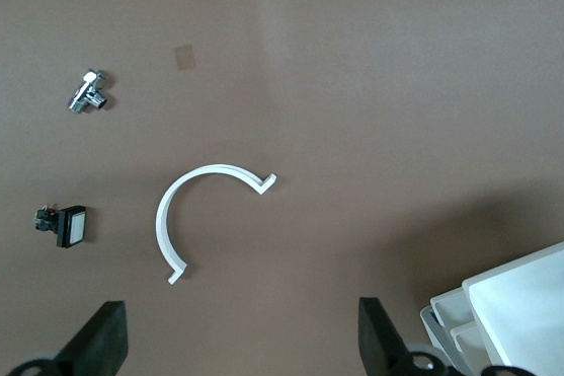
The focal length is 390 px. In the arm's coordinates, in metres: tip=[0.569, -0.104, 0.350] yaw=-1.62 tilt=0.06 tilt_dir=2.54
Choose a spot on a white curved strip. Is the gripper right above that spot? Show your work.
White curved strip: at (242, 174)
Spot straight below the gripper: (270, 167)
Offset right in the image ≈ -0.035 m
Offset up in the image ≈ -0.006 m
Image right, in the arm's axes = (cos(yaw), sin(yaw)) = (cos(-1.62), sin(-1.62)) = (-0.049, -0.999)
Image up, in the arm's axes = (-sin(yaw), cos(yaw)) = (0.999, -0.049)
Move = offset right × image right + offset up × image up = -0.035 × (-0.049, -0.999) + (-0.006) × (0.999, -0.049) = (-0.004, 0.035) m
New position = tip + move = (0.569, -0.104) + (-0.004, 0.035) = (0.565, -0.069) m
Distance to move = √((-0.004)² + 0.035²) = 0.035 m
Lined up (within 0.02 m)? 0.035 ≥ 0.02, so no
